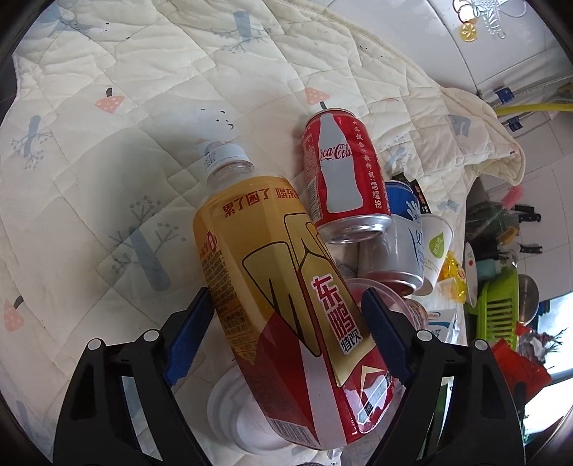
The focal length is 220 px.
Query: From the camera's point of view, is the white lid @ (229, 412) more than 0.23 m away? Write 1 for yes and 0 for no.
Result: 0
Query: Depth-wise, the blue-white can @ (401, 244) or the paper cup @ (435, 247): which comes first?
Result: blue-white can
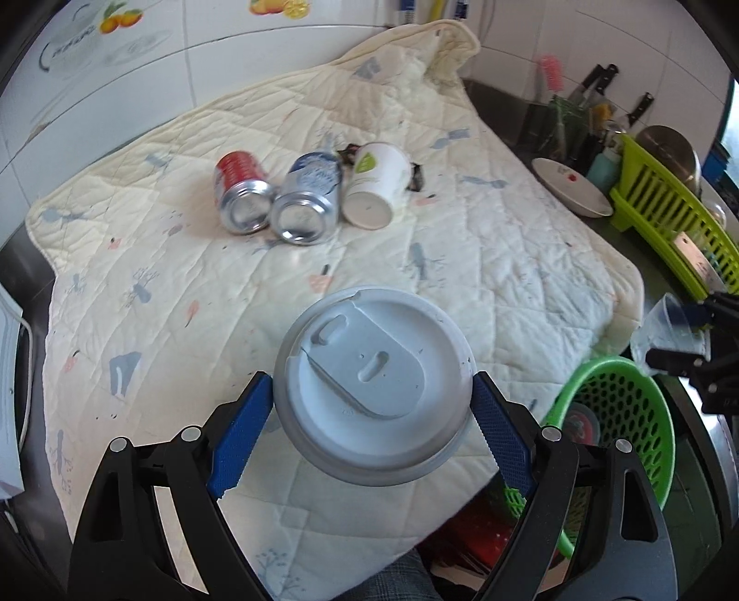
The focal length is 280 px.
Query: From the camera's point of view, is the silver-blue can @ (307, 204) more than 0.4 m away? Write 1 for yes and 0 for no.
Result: 0
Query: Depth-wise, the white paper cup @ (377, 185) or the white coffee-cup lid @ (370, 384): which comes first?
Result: white coffee-cup lid
